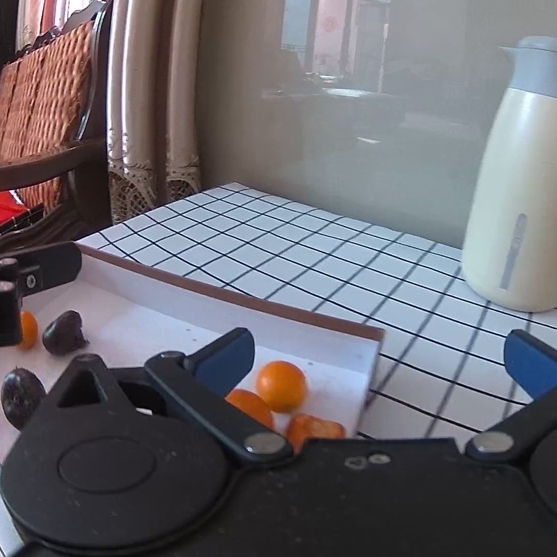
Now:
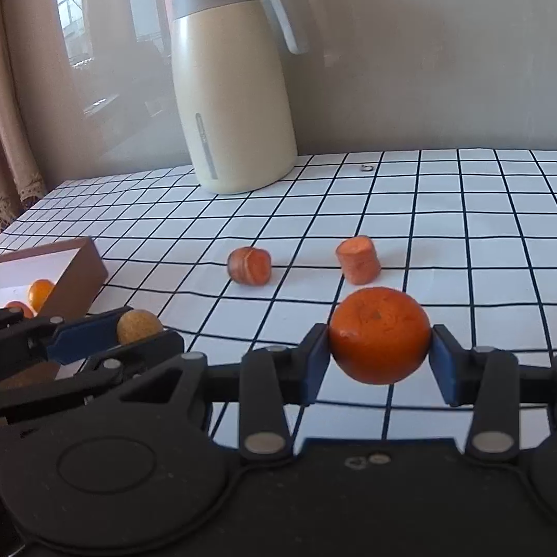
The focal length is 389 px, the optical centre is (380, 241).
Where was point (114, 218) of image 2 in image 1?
[343, 279]
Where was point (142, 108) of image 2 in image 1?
[381, 149]
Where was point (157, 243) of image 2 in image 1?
[436, 349]
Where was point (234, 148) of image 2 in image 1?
[542, 266]
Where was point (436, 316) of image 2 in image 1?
out of view
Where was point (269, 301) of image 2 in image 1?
out of view
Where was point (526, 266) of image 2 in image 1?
out of view
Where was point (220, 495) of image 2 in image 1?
on the gripper
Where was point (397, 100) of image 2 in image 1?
out of view
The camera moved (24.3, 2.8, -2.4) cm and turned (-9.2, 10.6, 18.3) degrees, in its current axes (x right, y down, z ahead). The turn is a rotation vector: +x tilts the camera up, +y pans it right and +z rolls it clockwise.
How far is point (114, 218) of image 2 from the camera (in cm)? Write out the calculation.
In image 1: (343, 279)
Lens distortion: too large to triangulate
Depth by eye ≈ 42.4 cm
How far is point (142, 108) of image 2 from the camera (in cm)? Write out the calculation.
In image 1: (381, 149)
Lens distortion: too large to triangulate
Depth by eye ≈ 52.3 cm
